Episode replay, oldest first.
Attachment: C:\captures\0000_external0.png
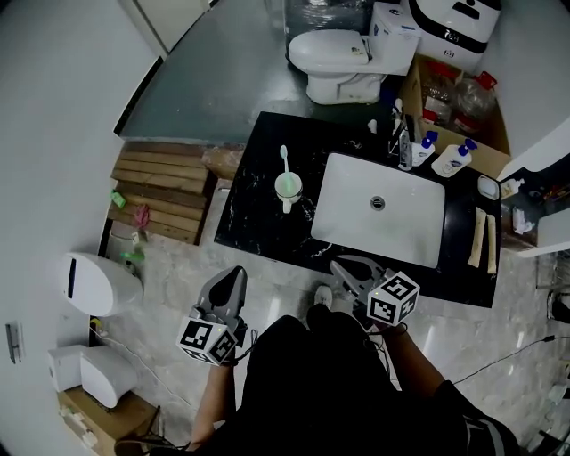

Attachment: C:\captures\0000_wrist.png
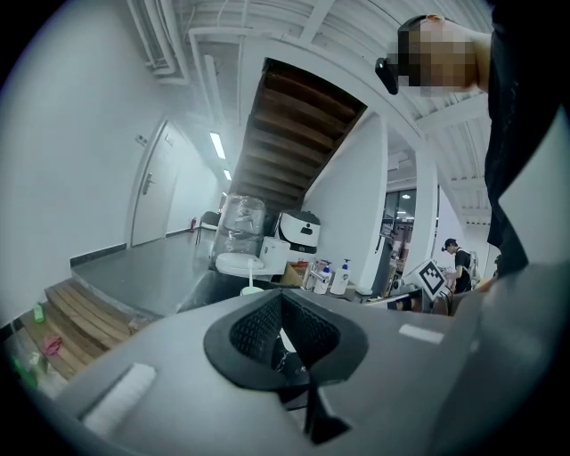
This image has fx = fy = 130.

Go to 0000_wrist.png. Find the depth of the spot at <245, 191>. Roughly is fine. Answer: 2.5 m
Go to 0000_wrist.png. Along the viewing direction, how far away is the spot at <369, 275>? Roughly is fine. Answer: 1.4 m
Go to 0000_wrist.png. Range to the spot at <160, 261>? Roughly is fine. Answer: 1.5 m
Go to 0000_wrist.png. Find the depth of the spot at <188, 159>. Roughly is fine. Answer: 2.5 m
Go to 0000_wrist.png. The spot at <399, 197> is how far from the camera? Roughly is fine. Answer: 6.2 m
